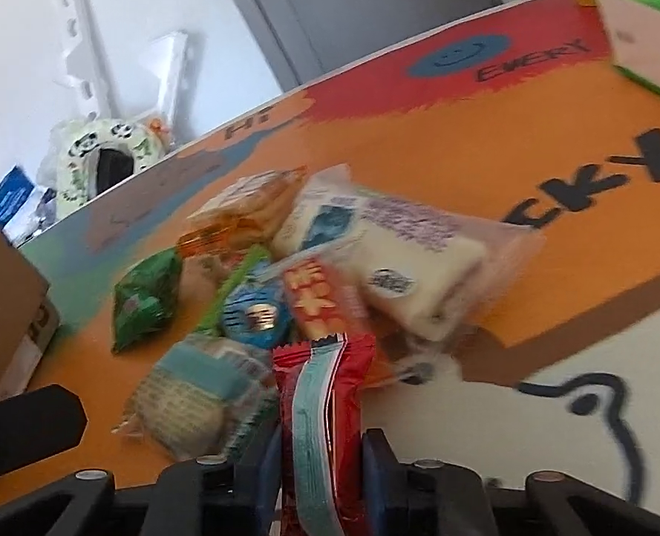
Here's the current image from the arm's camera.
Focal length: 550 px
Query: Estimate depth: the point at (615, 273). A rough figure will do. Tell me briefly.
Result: That's 182 mm.
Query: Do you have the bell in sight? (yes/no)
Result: no
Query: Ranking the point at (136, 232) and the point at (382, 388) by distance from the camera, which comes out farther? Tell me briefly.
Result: It would be the point at (136, 232).
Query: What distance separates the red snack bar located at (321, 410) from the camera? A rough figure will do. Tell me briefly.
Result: Depth: 122 mm.
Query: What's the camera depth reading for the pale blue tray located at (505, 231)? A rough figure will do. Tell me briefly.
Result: This photo doesn't show any pale blue tray.
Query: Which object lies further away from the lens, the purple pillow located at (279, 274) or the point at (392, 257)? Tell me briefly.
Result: I don't see a purple pillow.
